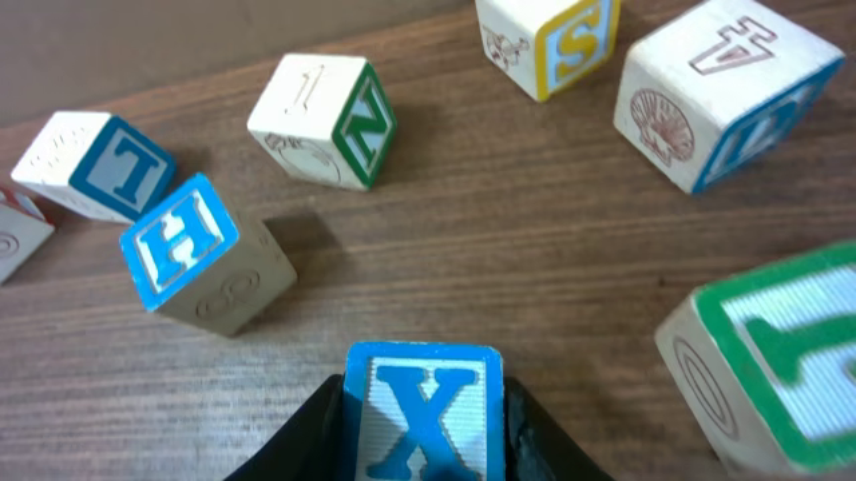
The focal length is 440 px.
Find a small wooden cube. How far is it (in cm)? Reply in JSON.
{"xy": [209, 266], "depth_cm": 10.9}
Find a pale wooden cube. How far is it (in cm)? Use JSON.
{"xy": [729, 72], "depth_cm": 9.5}
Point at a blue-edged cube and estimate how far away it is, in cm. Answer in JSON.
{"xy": [94, 165], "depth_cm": 14.4}
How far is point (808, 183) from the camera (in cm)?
11.1
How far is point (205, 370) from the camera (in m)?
0.13
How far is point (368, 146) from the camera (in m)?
0.14
